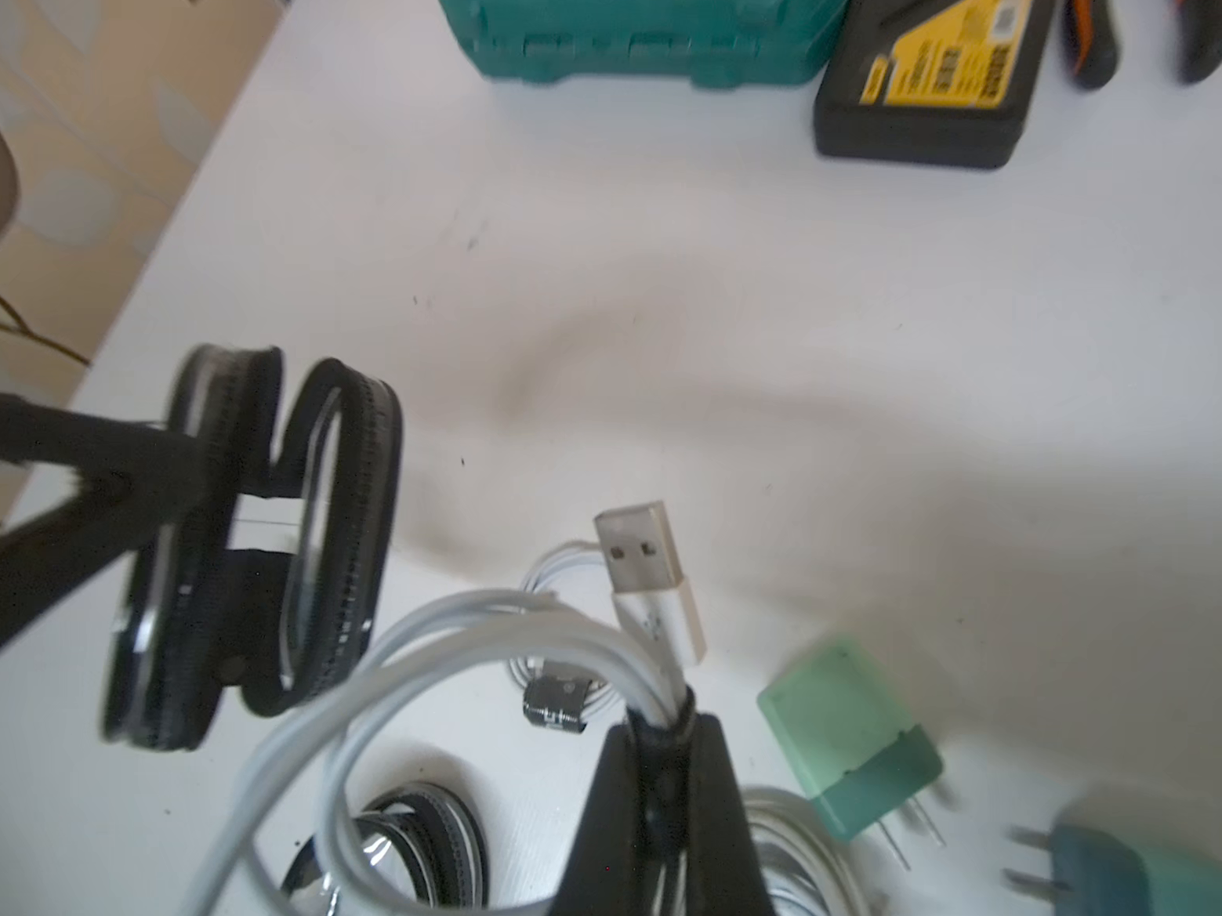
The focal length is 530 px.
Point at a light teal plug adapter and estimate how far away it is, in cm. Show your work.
Location: (857, 750)
Edge pixels: (806, 795), (915, 722)
Apparent size = √((915 - 806)² + (795 - 722)²) = 131 px
Actual size ≈ 3.9 cm
Depth = focal length · actual size / apparent size = 530 · 3.9 / 131 = 15.8 cm
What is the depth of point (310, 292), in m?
0.355
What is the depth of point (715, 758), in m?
0.084
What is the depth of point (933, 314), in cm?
22.6
